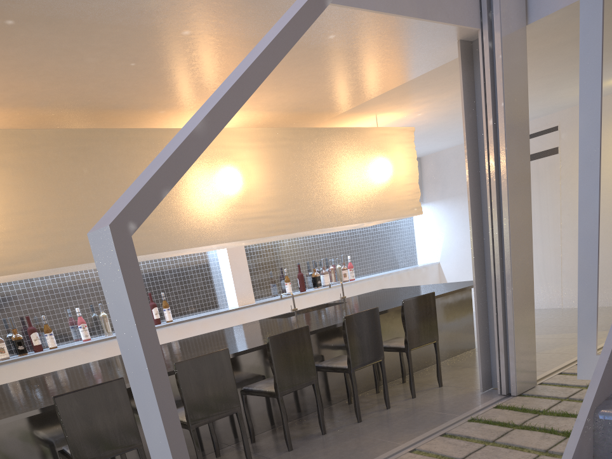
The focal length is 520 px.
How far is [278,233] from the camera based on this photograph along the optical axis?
7.95ft

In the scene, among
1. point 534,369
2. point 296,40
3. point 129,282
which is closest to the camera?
point 129,282

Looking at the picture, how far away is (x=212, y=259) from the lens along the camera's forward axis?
3.50 meters

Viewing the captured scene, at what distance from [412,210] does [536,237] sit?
4.63ft

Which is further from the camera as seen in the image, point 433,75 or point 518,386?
point 433,75

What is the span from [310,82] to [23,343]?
1.81 metres

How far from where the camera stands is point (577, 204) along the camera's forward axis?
3.71 metres

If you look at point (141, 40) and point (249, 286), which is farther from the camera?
point (249, 286)

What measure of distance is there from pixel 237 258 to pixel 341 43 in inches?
70.3

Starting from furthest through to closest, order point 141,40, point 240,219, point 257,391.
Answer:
point 240,219
point 257,391
point 141,40

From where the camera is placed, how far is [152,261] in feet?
10.7

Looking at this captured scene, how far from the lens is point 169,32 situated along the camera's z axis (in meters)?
1.60

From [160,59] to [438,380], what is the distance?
1.54 m

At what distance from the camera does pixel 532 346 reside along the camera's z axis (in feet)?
6.61

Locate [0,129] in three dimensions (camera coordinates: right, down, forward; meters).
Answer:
(-0.93, -0.28, 1.83)

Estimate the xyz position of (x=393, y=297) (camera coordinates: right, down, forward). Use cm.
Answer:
(45, 33, 278)

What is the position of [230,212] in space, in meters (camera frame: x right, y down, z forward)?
(-0.31, -0.06, 2.29)

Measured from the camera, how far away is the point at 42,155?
1.89m

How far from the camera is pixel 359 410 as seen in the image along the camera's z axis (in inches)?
76.0

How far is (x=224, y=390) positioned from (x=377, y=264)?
9.67ft

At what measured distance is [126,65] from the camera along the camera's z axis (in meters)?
1.74

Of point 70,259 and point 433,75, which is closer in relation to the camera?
point 70,259

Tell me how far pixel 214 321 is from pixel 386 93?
1.51 m
